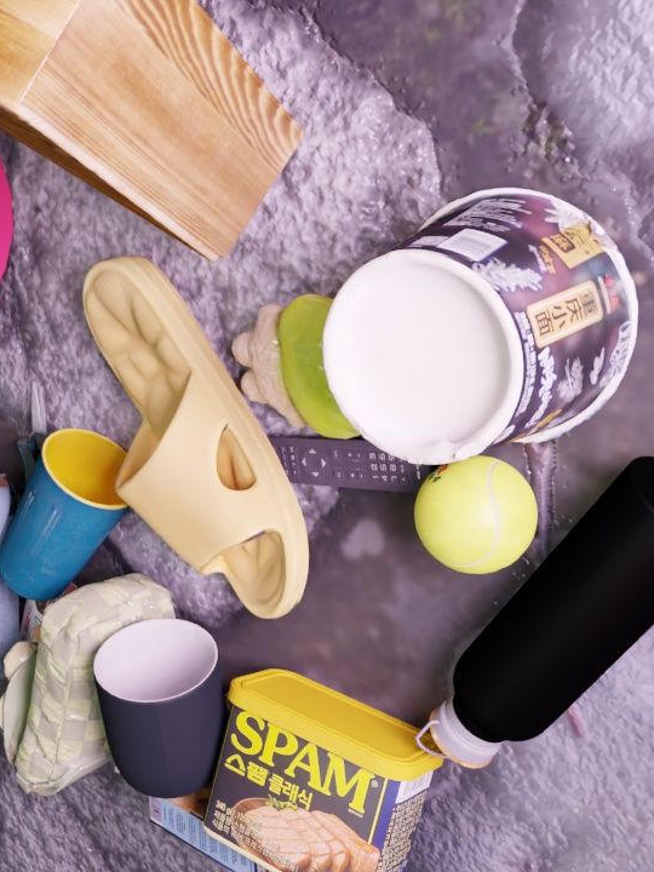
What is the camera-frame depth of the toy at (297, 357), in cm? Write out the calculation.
Edges: (306, 293), (336, 439)
Physical size across the line of sight ≈ 8.9 cm
Size in pixels = √((336 - 306)² + (439 - 293)²) = 149 px
Focal length ≈ 1110 px
Distance from the camera = focal length · physical size / size in pixels = 1110 · 8.9 / 149 = 66.3 cm
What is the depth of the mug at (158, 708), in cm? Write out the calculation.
Edges: (158, 618), (158, 797)
Physical size across the line of sight ≈ 12.5 cm
Size in pixels = 797 - 618 = 179 px
Distance from the camera = focal length · physical size / size in pixels = 1110 · 12.5 / 179 = 77.5 cm
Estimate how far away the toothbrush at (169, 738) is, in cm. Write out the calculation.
Edges: (100, 713), (225, 713)
Physical size across the line of sight ≈ 9.7 cm
Size in pixels = 225 - 100 = 125 px
Distance from the camera = focal length · physical size / size in pixels = 1110 · 9.7 / 125 = 86.1 cm
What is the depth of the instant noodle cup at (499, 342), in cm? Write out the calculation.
Edges: (323, 326), (638, 326)
Physical size across the line of sight ≈ 15.9 cm
Size in pixels = 638 - 323 = 315 px
Distance from the camera = focal length · physical size / size in pixels = 1110 · 15.9 / 315 = 56.0 cm
